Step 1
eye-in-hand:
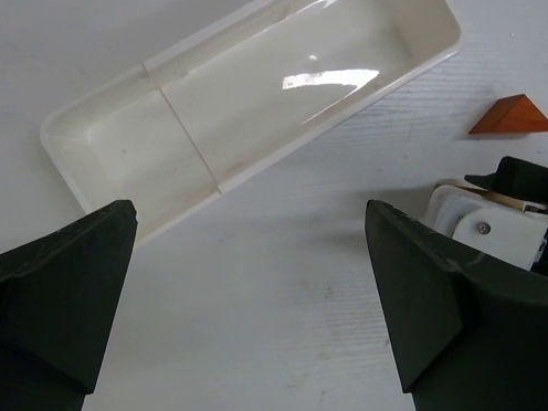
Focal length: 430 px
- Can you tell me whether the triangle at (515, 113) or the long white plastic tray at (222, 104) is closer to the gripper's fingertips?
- The long white plastic tray.
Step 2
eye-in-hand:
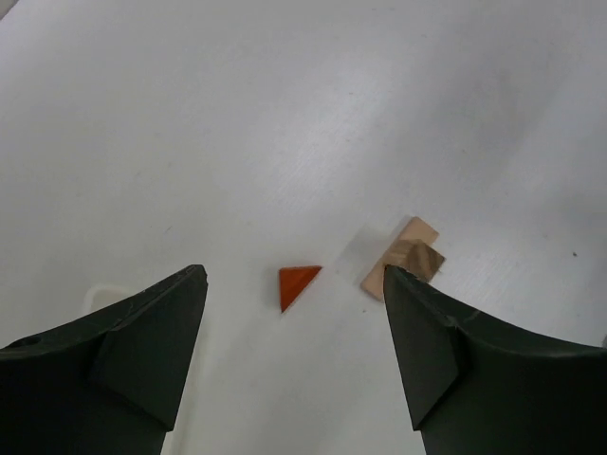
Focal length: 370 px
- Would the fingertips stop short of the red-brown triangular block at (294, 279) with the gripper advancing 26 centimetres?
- No.
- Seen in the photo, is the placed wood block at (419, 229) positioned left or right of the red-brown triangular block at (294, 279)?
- Right.
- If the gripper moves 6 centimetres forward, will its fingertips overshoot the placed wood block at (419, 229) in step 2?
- No.
